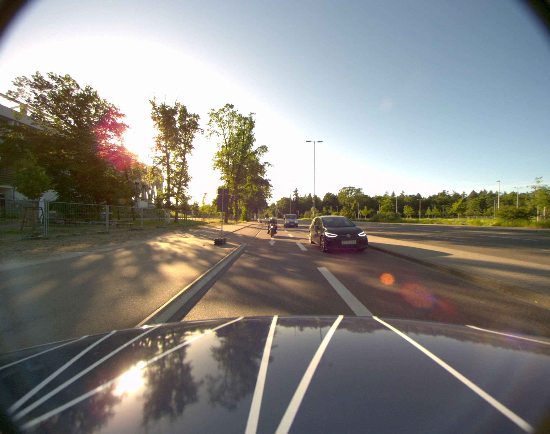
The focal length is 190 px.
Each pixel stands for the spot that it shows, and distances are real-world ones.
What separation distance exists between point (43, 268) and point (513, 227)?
34679mm

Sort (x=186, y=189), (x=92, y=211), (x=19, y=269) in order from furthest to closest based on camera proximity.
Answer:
(x=186, y=189) > (x=92, y=211) > (x=19, y=269)

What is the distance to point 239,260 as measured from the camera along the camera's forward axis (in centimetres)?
771

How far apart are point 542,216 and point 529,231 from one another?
24.2 feet

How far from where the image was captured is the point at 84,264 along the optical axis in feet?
20.1

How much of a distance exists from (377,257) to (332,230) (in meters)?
2.00

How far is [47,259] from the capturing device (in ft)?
21.5

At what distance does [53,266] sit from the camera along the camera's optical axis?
585 cm

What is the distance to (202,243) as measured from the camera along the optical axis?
37.1 feet

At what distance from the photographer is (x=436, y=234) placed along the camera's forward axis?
586 inches

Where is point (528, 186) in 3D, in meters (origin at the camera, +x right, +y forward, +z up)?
(43.98, 33.62, 5.75)

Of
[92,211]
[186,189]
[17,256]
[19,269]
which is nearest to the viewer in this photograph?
[19,269]

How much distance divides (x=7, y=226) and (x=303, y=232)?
26.8 metres

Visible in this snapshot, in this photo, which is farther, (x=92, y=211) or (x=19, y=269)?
(x=92, y=211)

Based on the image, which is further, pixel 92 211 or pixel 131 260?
pixel 92 211

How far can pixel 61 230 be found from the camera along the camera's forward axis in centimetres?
1588

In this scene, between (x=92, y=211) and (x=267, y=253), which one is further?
(x=92, y=211)

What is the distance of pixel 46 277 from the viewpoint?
4.78 metres

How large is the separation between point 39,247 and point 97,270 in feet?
20.0

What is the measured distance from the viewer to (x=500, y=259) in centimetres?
657

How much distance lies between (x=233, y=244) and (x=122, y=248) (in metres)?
5.48

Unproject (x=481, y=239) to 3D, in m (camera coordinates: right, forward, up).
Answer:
(12.73, 11.94, -1.24)

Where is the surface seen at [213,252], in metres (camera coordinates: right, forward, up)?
(-2.75, 8.45, -1.48)
